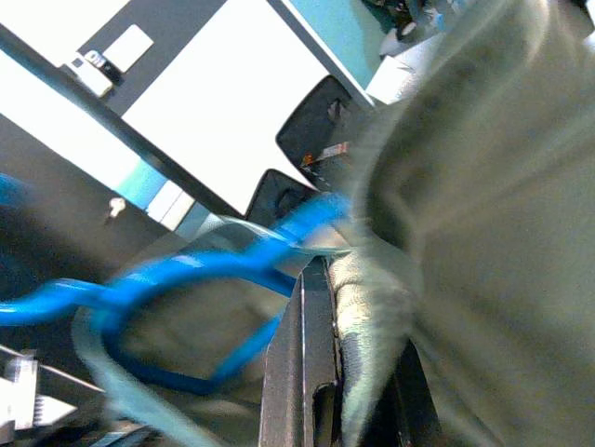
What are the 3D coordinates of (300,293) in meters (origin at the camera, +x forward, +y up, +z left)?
(0.081, -0.016, -0.001)

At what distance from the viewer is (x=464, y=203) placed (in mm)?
106

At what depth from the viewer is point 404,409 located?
0.209ft

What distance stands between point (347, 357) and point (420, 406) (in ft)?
0.048

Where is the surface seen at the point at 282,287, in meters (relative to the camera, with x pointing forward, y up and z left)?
(0.111, -0.020, 0.004)

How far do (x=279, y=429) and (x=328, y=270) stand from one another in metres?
0.036

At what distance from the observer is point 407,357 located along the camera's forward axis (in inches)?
2.76

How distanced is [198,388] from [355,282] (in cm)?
8.8

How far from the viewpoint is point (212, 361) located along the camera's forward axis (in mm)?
140

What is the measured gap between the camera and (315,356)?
69mm

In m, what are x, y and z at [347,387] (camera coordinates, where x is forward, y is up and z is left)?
(0.069, -0.031, -0.009)

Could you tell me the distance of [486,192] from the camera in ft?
0.352

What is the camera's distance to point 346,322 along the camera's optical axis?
7.3cm

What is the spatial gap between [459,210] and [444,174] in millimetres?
14

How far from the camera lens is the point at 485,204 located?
10.8 centimetres

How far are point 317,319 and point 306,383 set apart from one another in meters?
0.013

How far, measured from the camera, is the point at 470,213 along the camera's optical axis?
10.7 cm
